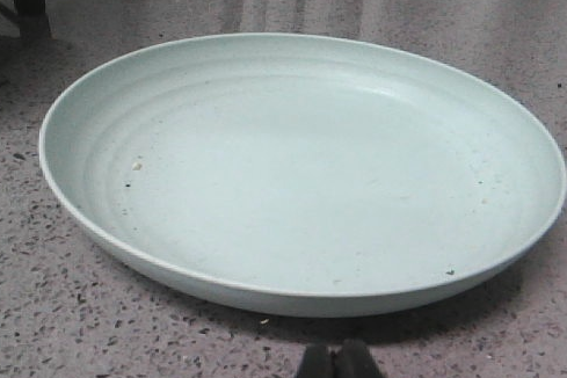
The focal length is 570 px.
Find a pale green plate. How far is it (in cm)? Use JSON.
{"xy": [302, 164], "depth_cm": 25.3}
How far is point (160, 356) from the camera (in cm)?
16.6
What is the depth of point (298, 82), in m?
0.31
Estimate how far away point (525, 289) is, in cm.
20.7
